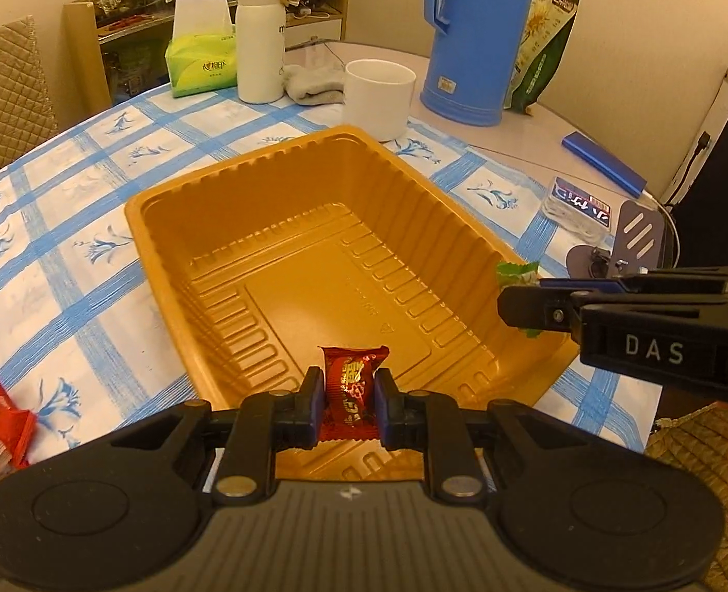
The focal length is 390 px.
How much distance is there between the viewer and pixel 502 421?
8.5 centimetres

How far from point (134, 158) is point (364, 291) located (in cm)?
32.8

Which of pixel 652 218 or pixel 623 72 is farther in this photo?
pixel 623 72

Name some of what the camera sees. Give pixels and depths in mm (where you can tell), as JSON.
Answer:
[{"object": "empty orange plastic tray", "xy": [164, 224], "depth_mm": 264}, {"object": "red-wrapped candy", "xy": [352, 395], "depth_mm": 140}, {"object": "white cup", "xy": [378, 98], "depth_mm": 386}, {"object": "green wrapper", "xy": [517, 273]}]

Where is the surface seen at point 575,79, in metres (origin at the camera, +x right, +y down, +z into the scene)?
(0.577, -0.573, 0.802)

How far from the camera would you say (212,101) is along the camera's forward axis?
1.574 feet

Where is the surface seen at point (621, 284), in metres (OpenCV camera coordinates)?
(0.122, -0.004, 0.152)

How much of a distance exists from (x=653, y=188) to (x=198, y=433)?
1.166 metres

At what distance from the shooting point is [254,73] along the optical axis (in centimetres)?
44.5

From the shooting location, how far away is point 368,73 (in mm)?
414

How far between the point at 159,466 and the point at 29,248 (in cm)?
38.3

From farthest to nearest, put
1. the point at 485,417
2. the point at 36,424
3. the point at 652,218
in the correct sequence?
the point at 652,218 > the point at 36,424 > the point at 485,417

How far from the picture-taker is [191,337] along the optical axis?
187mm

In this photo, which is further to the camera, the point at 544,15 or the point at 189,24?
the point at 544,15

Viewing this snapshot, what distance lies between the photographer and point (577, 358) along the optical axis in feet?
0.925

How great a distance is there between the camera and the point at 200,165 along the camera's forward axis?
1.244 feet

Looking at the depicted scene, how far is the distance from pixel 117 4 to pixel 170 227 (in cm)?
102.2

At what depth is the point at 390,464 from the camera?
0.222 m
